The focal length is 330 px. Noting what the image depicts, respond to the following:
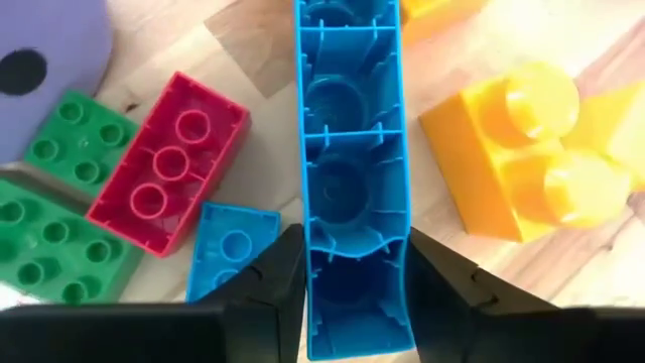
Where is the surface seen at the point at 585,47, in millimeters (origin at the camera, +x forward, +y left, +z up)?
(177, -143, 73)

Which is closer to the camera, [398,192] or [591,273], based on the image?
[398,192]

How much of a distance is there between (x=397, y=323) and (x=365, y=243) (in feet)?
0.092

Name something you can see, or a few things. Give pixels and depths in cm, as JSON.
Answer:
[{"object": "red brick", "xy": [165, 160], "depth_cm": 12.5}, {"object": "yellow brick", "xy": [514, 151], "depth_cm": 12.2}, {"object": "long blue brick", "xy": [352, 151], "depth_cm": 11.8}, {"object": "small blue brick", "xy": [232, 247], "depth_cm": 13.4}]

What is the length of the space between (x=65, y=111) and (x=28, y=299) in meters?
0.076

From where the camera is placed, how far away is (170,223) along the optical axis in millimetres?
126

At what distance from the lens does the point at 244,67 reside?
0.152m

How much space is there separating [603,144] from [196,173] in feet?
0.560

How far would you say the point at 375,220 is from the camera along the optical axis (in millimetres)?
121

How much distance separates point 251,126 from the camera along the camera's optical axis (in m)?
0.148

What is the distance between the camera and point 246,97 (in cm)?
15.1

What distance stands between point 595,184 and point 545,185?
16 millimetres

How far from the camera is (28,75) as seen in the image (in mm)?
105

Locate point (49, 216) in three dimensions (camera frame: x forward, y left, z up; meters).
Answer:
(0.119, 0.101, -0.012)

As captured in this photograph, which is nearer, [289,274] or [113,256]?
[289,274]

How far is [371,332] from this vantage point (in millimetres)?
104

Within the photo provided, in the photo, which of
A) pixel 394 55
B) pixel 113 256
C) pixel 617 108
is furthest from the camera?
pixel 617 108

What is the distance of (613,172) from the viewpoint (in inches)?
4.46
